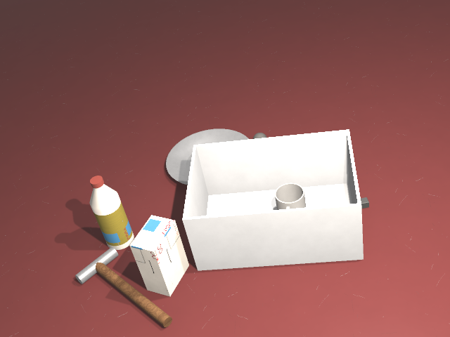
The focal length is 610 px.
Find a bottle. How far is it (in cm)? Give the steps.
Position in the image: (110, 215)
Edge pixels: (95, 218), (123, 206)
Size in pixels = √((123 − 95)² + (218 − 206)²) = 30 px
Actual size ≈ 6.9 cm
Depth = focal length × actual size ÷ size in pixels = 610 × 6.9 ÷ 30 = 140.3 cm
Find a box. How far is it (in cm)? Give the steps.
Position in the image: (159, 255)
Edge pixels: (148, 219), (171, 293)
Size in pixels = √((171 − 148)² + (293 − 219)²) = 77 px
Actual size ≈ 17.7 cm
Depth = focal length × actual size ÷ size in pixels = 610 × 17.7 ÷ 77 = 140.2 cm
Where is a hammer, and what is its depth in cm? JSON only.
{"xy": [122, 286], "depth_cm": 140.2}
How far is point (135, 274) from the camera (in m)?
1.46
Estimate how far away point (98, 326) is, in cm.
135.8
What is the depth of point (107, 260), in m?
1.48
